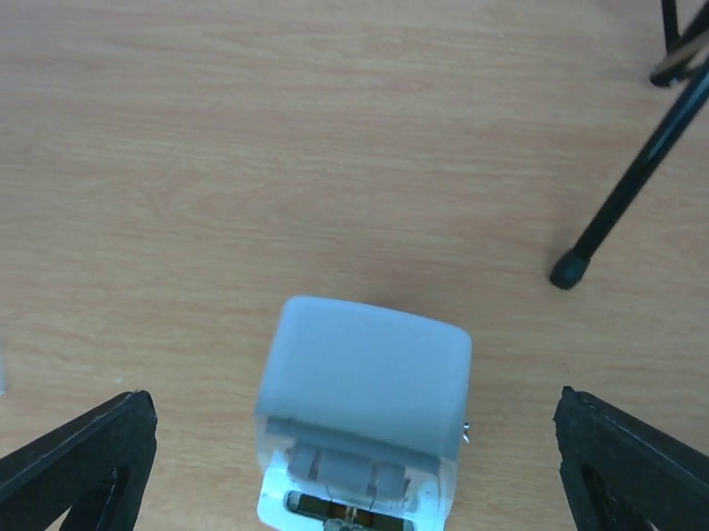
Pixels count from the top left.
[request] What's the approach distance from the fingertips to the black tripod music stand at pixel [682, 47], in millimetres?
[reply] Roughly 288 mm
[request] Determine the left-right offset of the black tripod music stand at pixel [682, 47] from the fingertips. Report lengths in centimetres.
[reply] Right: 24.2 cm
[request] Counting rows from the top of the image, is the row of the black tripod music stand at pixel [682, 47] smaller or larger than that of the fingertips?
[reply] Smaller
